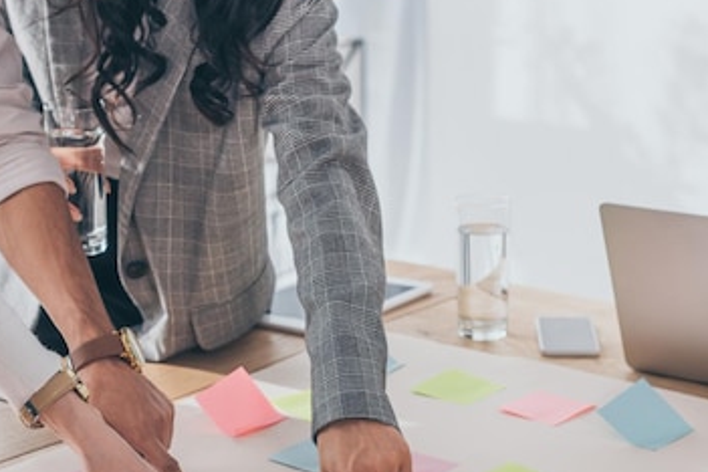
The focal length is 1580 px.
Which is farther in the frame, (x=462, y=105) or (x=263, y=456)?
(x=462, y=105)

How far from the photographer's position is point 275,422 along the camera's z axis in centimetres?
177

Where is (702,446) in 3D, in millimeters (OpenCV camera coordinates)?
(373, 225, 1669)

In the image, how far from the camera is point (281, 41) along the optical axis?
1.93m

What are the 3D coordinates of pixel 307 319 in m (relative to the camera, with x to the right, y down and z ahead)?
(-0.05, 0.09, 1.76)

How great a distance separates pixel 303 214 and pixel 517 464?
1.31 ft

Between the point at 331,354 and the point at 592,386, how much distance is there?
374 millimetres

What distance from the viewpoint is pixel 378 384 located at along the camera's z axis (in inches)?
64.5

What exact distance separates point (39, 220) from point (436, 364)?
512mm

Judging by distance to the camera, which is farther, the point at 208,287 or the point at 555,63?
the point at 555,63

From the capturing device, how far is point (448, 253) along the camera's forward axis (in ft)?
15.4

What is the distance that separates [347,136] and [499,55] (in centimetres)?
273

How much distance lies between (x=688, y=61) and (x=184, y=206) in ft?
7.97

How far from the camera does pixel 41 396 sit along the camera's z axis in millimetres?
1529

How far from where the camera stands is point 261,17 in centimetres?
192

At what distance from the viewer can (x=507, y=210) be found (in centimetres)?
205

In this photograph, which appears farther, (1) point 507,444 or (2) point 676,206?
(2) point 676,206

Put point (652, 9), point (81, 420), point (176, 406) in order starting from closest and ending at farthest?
point (81, 420), point (176, 406), point (652, 9)

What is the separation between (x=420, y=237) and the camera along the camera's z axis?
4792 mm

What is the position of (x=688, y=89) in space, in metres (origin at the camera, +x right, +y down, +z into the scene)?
(0.88, -0.38, 4.13)

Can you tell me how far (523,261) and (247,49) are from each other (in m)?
2.73

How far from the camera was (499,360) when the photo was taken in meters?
1.97

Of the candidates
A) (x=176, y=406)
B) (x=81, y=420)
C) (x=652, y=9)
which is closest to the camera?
(x=81, y=420)
